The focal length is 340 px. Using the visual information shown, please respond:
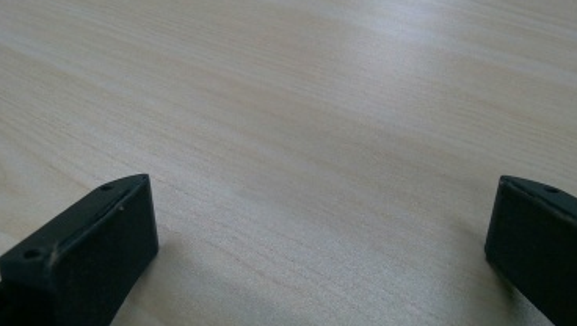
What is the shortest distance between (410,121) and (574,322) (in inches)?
2.95

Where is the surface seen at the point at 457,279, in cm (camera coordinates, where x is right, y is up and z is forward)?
(4.6, -3.2, 9.2)

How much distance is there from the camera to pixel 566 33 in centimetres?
15.2

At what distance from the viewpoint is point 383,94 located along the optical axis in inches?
5.13

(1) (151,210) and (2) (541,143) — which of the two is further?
(2) (541,143)

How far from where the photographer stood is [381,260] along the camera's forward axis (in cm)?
9.5

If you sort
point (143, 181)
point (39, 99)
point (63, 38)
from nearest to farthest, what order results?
point (143, 181), point (39, 99), point (63, 38)

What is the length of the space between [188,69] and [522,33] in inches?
5.82

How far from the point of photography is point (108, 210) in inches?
2.53

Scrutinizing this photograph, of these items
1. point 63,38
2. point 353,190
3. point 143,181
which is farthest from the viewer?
point 63,38

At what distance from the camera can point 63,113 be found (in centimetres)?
12.4

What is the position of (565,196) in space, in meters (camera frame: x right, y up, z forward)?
(0.057, -0.007, 0.070)

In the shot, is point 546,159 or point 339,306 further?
point 546,159

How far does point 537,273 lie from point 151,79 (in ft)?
0.447

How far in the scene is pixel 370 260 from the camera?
95mm

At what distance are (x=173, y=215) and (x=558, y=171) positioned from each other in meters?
0.124

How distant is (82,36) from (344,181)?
0.132 meters

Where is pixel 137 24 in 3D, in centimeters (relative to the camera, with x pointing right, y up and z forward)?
(-6.9, 6.3, 15.5)

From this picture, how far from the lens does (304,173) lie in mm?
111

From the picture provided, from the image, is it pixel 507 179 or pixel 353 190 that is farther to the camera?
pixel 353 190

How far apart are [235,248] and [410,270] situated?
0.159 feet

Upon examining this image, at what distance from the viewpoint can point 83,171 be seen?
110 mm

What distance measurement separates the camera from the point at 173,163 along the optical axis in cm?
11.2
